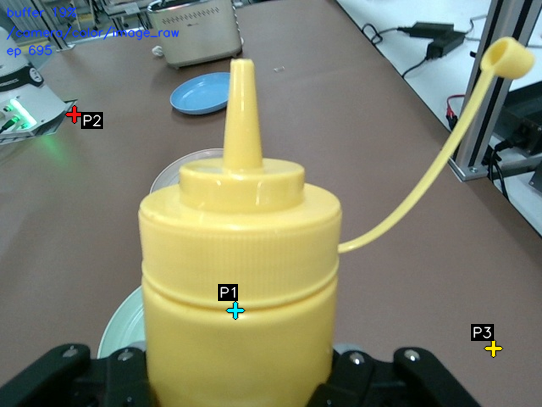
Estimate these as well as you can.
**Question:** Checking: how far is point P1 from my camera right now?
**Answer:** Maybe 79 millimeters.

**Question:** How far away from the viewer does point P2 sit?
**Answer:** That's 964 millimeters.

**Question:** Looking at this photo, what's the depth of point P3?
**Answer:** Its depth is about 361 millimeters.

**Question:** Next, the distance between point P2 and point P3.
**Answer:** Roughly 1116 millimeters.

